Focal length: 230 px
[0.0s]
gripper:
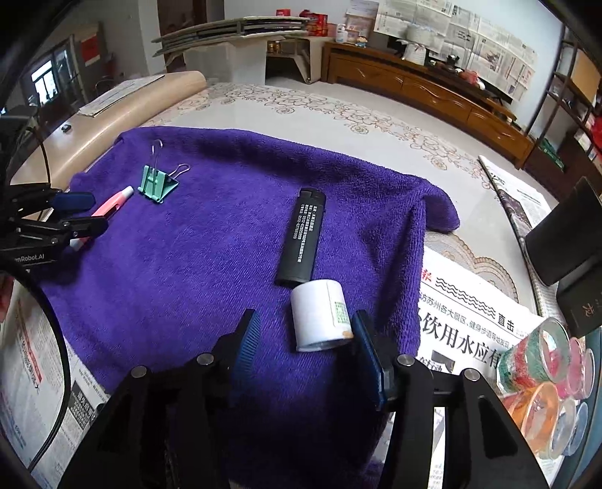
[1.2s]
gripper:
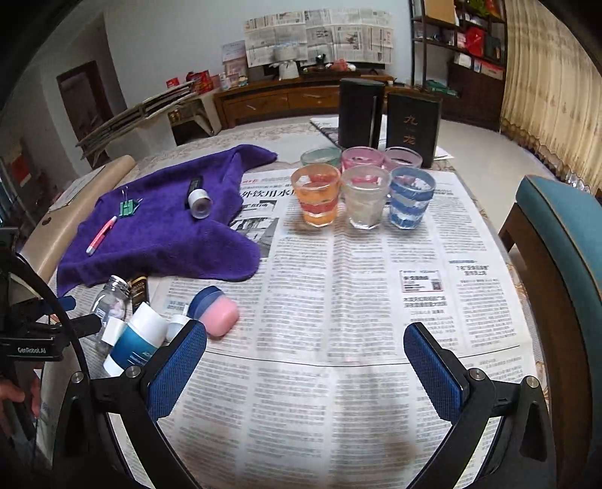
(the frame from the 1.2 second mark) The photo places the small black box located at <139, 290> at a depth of 20.2 centimeters.
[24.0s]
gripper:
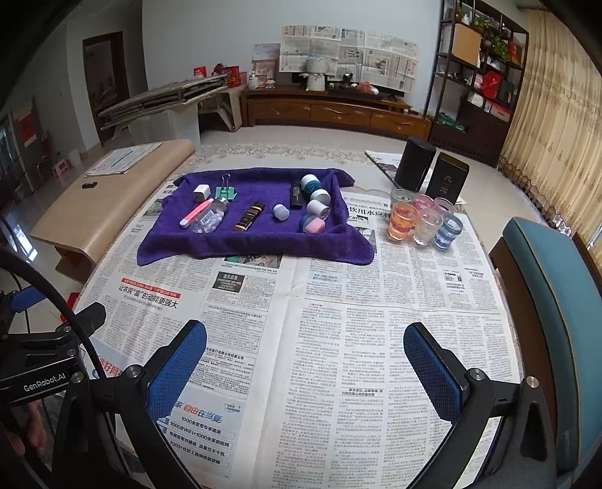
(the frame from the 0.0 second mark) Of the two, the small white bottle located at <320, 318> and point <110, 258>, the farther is point <110, 258>.
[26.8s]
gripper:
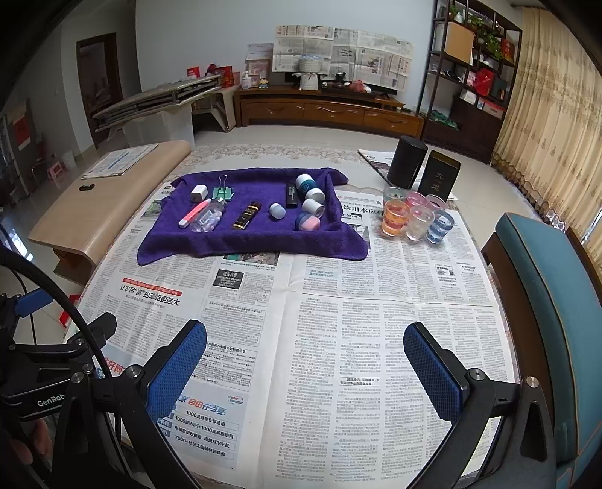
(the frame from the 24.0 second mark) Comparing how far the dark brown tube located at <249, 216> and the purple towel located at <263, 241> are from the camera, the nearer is the purple towel.
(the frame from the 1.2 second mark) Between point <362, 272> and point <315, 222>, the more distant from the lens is point <315, 222>.
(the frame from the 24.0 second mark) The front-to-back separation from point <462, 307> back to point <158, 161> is 20.9 centimeters.
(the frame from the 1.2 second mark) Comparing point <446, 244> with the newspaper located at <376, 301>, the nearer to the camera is the newspaper located at <376, 301>.
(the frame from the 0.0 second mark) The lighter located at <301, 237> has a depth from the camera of 14.7 centimeters.
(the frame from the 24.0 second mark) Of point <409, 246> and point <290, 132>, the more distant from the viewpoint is point <290, 132>.
